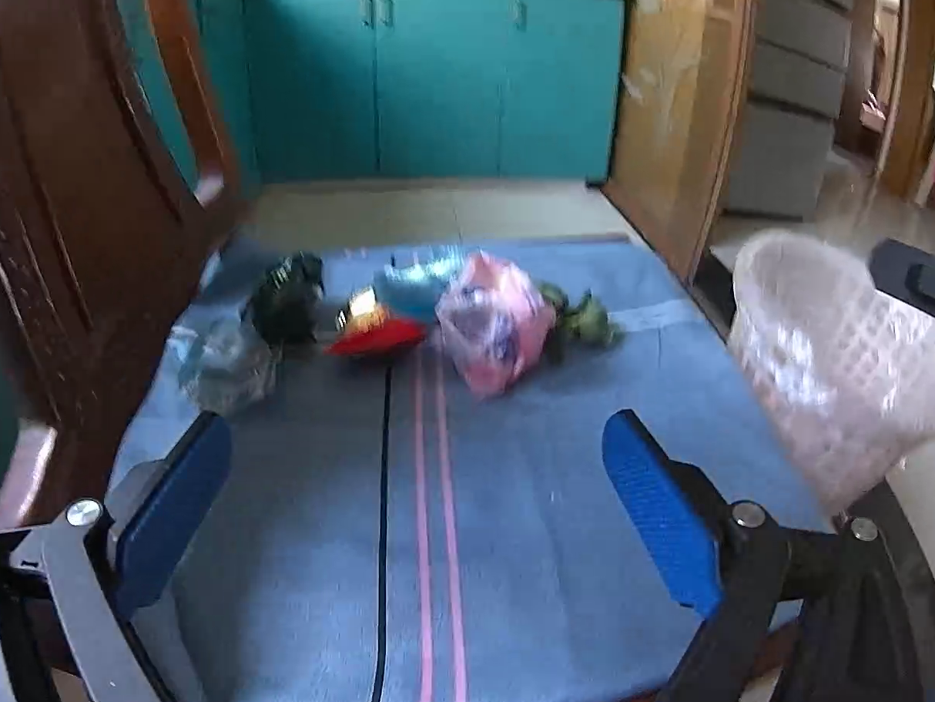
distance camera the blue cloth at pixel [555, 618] around 17.0 cm
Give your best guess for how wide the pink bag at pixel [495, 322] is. around 6.9 cm
